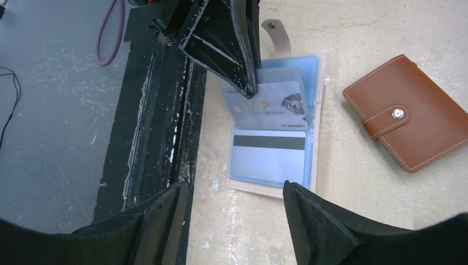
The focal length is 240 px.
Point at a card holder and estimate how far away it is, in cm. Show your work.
Location: (413, 117)
Endpoints: (379, 66), (440, 158)
Size in the image = sqrt((440 - 379)^2 + (158 - 66)^2) = 110 px
Actual size ≈ 10.4 cm
Depth = focal length * actual size / size in the image = 240 * 10.4 / 110 = 22.7 cm
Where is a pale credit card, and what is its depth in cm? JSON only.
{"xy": [272, 111], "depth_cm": 24.6}
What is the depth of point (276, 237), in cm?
25.7
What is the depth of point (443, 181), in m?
0.223
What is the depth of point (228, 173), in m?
0.292
